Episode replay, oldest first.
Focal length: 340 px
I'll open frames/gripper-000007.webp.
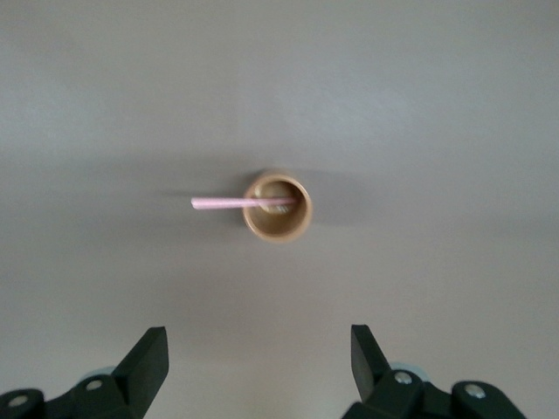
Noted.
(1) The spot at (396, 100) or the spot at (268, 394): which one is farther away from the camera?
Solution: The spot at (268, 394)
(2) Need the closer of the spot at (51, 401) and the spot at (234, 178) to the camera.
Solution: The spot at (51, 401)
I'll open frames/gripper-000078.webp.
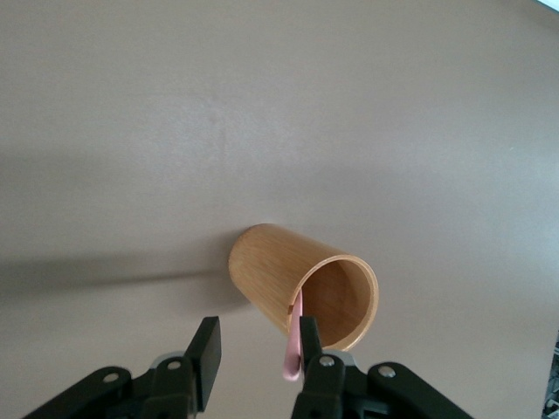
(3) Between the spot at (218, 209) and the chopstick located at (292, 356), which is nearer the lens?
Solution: The chopstick located at (292, 356)
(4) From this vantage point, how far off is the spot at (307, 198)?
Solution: 0.367 m
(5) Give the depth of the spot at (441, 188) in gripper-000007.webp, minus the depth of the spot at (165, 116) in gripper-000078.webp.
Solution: 0.230 m
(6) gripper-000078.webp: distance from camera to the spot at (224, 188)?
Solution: 0.323 m
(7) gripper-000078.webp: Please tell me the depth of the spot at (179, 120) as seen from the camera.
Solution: 0.294 m
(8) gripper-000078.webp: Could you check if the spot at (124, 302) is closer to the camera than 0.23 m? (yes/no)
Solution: No
